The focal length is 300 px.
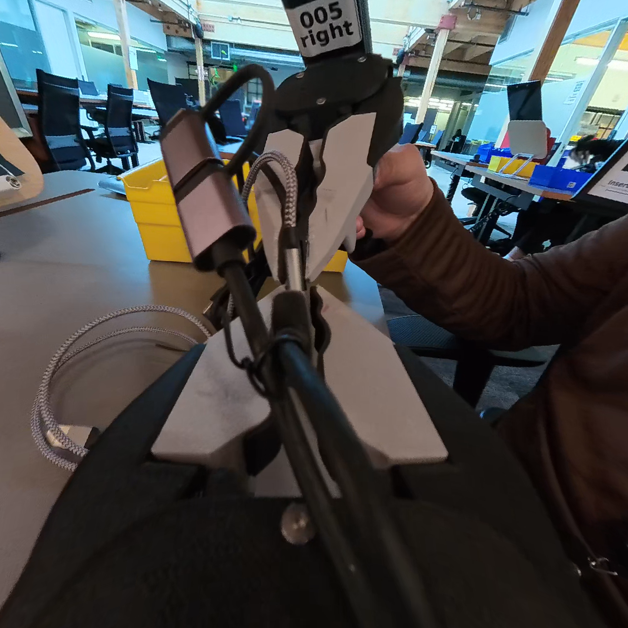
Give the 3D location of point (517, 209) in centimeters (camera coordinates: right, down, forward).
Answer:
(144.3, -74.6, 219.7)

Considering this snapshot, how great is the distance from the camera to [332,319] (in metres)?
0.11

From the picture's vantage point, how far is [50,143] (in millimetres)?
2089

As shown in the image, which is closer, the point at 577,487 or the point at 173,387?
the point at 173,387

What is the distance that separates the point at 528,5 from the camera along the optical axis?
4.96 metres

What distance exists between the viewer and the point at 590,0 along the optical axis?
12.751 feet

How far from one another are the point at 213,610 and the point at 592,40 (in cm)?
664.5

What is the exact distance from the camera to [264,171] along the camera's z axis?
0.15m

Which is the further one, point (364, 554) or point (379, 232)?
point (379, 232)

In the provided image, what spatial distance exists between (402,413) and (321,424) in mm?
27

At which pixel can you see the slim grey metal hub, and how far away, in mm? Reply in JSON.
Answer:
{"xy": [208, 198], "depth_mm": 74}

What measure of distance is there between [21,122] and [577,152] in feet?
10.22

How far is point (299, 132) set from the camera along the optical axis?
18.2 centimetres

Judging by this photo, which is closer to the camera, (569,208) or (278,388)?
(278,388)

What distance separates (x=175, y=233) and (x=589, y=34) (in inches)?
249.29

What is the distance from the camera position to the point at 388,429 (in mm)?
70

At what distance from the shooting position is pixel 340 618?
1.59 inches

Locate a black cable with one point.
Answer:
[331, 421]

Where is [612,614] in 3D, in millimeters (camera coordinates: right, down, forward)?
(192, 193, 200)
